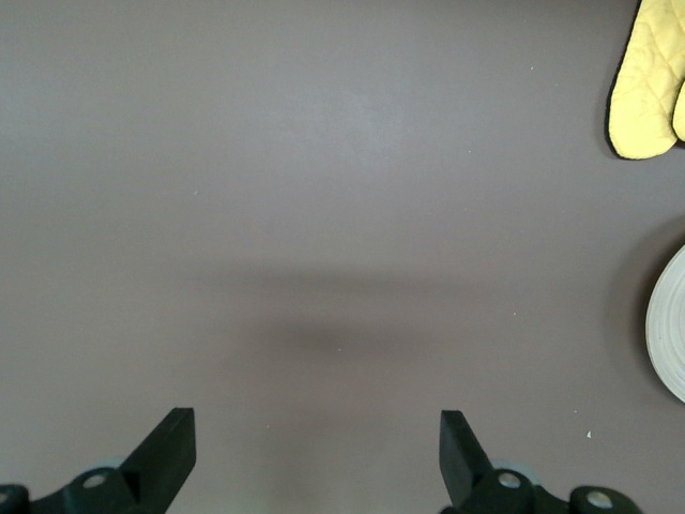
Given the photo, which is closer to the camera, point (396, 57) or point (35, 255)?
point (396, 57)

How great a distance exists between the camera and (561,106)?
1.740 ft

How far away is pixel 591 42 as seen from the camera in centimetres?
51.6

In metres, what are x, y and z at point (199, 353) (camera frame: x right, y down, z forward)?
(-0.213, 0.134, 0.601)

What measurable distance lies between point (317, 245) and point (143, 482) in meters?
0.461

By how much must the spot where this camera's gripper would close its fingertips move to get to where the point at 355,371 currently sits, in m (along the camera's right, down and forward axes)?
(0.025, 0.096, 0.436)

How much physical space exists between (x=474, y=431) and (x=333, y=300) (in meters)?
0.290

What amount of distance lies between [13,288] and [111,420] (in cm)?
23.9

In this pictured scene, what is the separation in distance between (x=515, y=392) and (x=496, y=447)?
0.092 m

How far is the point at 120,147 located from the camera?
55.3cm

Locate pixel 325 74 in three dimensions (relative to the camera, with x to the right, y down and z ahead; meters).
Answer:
(-0.026, -0.240, 0.530)

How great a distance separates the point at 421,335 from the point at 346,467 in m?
0.238

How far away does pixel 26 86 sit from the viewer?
541 millimetres

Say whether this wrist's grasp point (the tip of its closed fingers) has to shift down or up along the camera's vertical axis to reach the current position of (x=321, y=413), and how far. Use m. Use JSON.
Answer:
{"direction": "down", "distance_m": 0.164}

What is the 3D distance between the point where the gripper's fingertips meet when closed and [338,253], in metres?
0.411

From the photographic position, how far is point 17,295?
59.4cm

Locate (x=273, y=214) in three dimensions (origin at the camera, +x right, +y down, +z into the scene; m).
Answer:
(-0.098, -0.063, 0.562)

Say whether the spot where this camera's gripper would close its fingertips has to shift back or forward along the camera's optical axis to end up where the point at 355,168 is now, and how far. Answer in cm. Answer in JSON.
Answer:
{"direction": "forward", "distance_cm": 38.5}

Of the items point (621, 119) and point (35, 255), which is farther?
point (35, 255)

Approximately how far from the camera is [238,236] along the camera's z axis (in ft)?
1.864

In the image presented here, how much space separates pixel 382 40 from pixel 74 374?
0.643 m

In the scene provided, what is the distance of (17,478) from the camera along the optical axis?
25.48 inches

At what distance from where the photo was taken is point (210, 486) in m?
0.642

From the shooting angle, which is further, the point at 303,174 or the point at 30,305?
the point at 30,305

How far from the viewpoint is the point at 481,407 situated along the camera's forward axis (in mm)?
608
